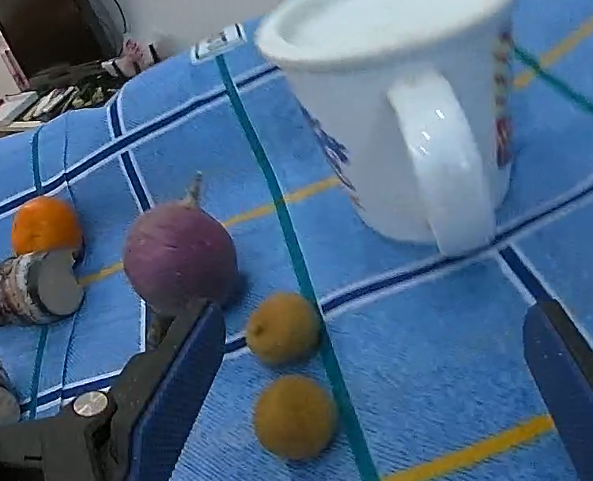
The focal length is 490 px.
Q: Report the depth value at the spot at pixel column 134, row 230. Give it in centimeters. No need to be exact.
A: About 20cm.
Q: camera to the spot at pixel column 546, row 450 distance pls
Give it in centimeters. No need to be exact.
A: About 12cm.
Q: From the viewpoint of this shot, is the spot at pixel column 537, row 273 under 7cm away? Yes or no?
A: No.
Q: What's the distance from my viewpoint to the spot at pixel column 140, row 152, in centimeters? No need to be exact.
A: About 28cm.
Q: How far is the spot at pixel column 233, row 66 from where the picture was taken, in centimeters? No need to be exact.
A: About 28cm.
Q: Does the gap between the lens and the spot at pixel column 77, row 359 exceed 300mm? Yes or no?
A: No.
